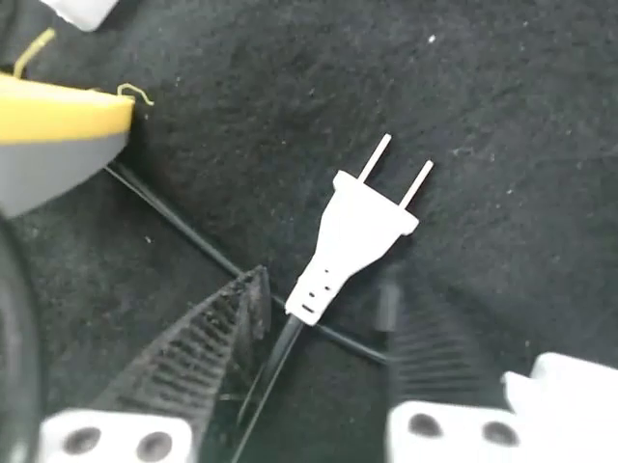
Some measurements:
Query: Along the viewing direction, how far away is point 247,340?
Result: 10.9 cm.
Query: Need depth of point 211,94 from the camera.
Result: 12.5 cm.
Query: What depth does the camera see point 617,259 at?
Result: 11.3 cm.
